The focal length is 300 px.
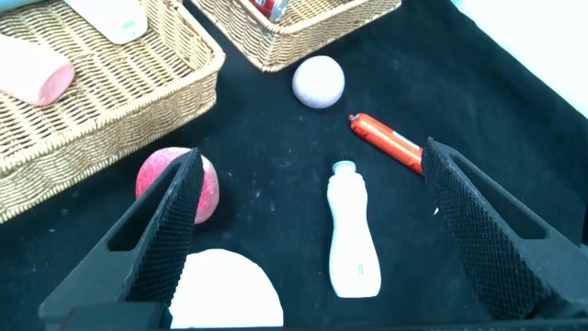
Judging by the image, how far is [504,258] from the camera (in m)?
0.077

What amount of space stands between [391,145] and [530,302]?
317mm

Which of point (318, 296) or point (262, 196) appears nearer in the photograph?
point (318, 296)

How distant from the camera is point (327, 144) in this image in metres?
0.367

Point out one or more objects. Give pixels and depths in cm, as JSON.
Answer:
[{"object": "white bottle", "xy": [354, 239], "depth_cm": 28.1}, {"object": "white bowl", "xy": [225, 294], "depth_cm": 23.0}]

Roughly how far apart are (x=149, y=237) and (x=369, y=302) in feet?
0.873

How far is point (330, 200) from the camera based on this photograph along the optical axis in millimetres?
312

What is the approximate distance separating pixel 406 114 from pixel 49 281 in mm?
448

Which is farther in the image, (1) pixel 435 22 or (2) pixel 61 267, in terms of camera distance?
(1) pixel 435 22

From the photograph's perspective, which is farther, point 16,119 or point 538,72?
point 538,72

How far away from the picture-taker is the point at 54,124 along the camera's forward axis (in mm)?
275

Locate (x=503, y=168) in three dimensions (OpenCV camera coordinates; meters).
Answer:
(0.324, 0.006, 0.444)

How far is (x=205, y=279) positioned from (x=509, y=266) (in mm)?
203

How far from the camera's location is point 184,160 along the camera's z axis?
0.363 feet

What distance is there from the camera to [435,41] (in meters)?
0.560

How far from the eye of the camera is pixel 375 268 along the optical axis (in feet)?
0.891

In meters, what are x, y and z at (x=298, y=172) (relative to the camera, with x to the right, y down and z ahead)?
(0.011, 0.009, 0.335)

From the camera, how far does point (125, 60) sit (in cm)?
32.8
